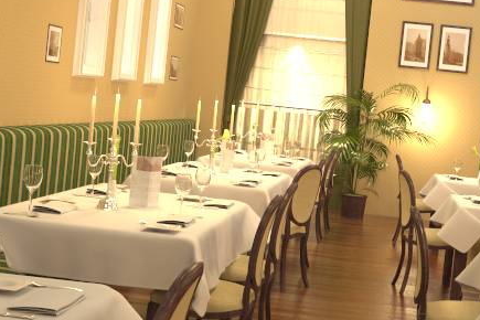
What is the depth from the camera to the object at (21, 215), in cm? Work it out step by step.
Edge pixels: (2, 214), (40, 214)
Physical size across the view: about 17.4 cm
Size in the image = 40 - 2 = 38 px
Focal length: about 980 px
Depth = focal length * physical size / size in the image = 980 * 17.4 / 38 = 448.7 cm
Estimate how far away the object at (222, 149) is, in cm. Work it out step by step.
Edge pixels: (227, 129), (227, 170)
Physical size across the view: about 33.3 cm
Size in the image = 170 - 129 = 41 px
Depth = focal length * physical size / size in the image = 980 * 33.3 / 41 = 796.0 cm
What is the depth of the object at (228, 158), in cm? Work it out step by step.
Edge pixels: (228, 139), (226, 173)
Physical size across the view: about 27.9 cm
Size in the image = sqrt((228 - 226)^2 + (173 - 139)^2) = 34 px
Depth = focal length * physical size / size in the image = 980 * 27.9 / 34 = 804.2 cm
